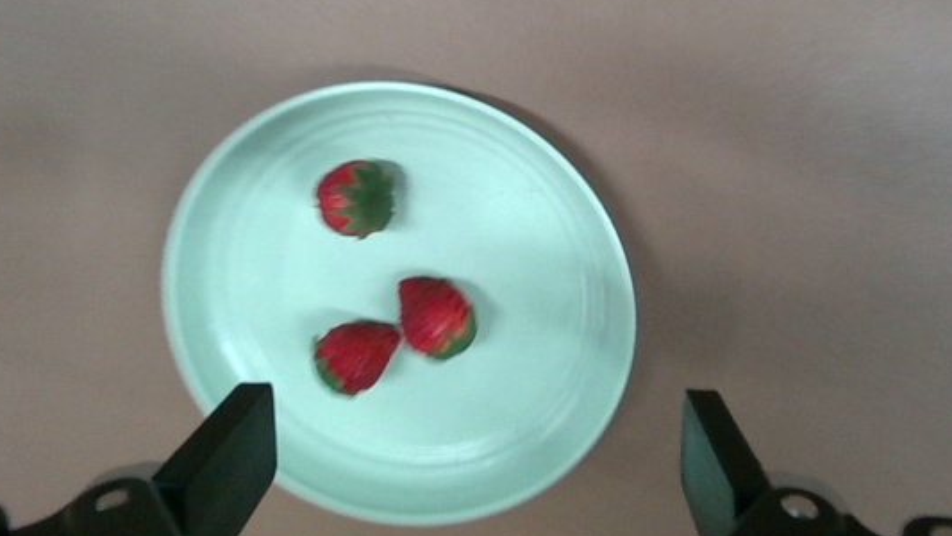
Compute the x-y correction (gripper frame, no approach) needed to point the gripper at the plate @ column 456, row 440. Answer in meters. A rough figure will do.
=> The alignment correction needed for the plate @ column 456, row 440 in the gripper's frame is 0.02 m left and 0.08 m down.
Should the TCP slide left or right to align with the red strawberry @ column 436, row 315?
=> The red strawberry @ column 436, row 315 is positioned to the gripper's left.
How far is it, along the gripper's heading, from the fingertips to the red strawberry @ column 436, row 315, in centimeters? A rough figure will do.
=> Along the tool axis, the red strawberry @ column 436, row 315 sits beyond the tool tip by 12 cm.
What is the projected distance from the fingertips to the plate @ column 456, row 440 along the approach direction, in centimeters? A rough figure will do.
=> The axial distance from the jaws to the plate @ column 456, row 440 is 15 cm.
